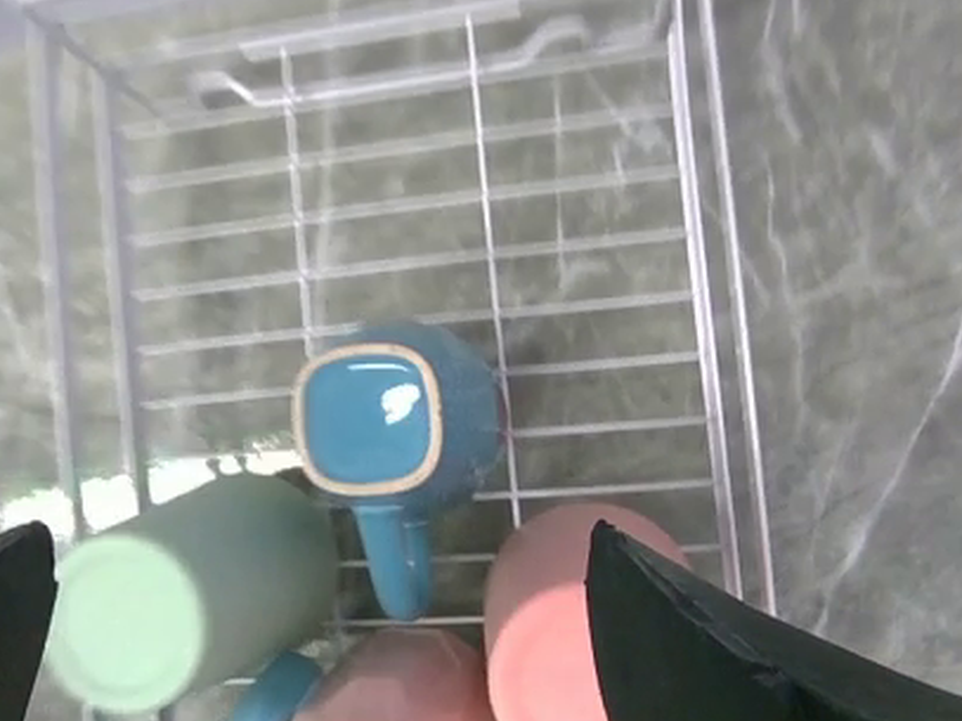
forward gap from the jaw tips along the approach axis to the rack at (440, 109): 0.33 metres
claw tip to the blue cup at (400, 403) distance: 0.16 metres
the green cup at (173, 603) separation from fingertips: 0.16 metres
